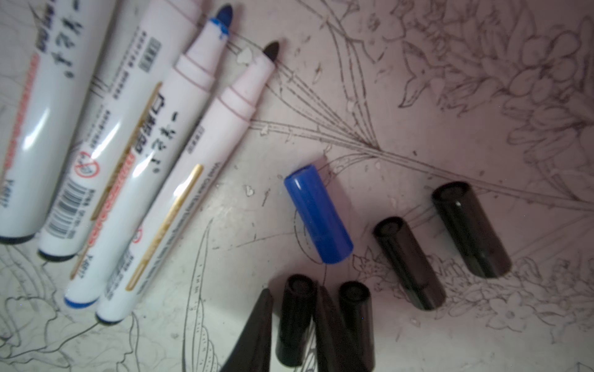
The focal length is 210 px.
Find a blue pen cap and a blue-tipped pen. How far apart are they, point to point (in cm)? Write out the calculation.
Blue pen cap: pixel (318, 214), depth ≈ 7.5 cm
Blue-tipped pen: pixel (154, 145), depth ≈ 7.0 cm
Offset in the image plane ≈ 6.0 cm
Depth offset = 7.5 - 7.0 = 0.5 cm
Total distance = sqrt(offset in the image plane^2 + depth offset^2) = sqrt(6.0^2 + 0.5^2) = 6.0 cm
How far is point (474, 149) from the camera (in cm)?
7.9
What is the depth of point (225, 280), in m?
0.096
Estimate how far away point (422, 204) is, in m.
0.084
